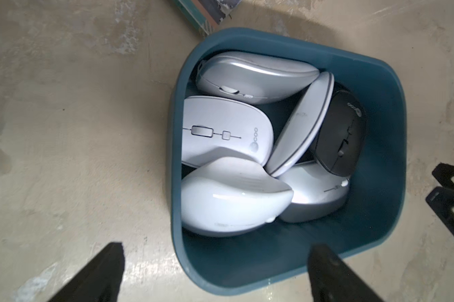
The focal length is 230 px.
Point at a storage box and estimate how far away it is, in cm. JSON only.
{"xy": [233, 265], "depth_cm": 16.4}
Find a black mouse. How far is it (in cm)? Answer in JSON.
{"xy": [336, 145], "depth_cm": 22.7}
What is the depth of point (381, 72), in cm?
21.9
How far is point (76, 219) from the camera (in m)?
0.161
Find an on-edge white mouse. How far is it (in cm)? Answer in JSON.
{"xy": [235, 199], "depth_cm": 16.0}
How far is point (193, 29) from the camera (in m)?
0.200
